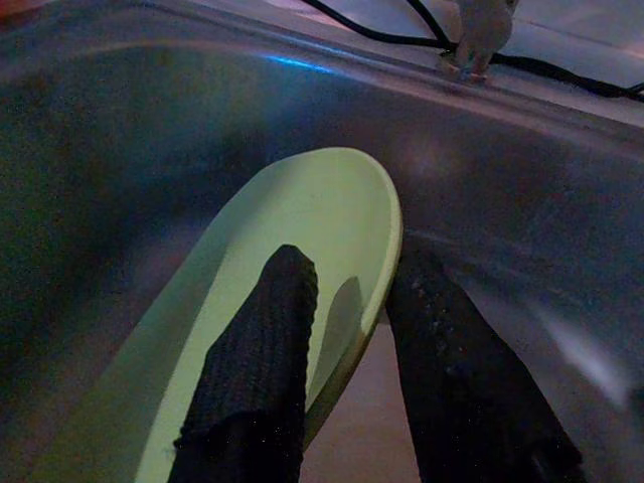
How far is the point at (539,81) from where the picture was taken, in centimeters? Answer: 32.8
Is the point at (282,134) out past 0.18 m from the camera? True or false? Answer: True.
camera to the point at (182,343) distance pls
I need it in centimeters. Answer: 20.0
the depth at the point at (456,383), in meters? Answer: 0.063
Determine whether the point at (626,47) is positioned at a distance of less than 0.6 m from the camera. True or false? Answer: True.
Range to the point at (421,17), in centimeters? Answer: 31.5
